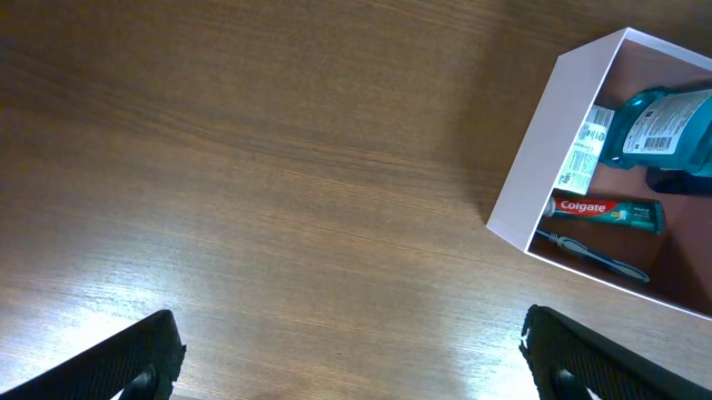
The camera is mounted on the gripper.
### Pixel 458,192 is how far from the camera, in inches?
15.2 in.

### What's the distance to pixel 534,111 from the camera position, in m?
0.373 m.

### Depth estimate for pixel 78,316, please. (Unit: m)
0.414 m.

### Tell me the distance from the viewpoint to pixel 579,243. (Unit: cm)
39.0 cm.

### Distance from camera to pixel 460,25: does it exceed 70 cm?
No.

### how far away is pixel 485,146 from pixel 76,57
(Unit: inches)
17.2 in.

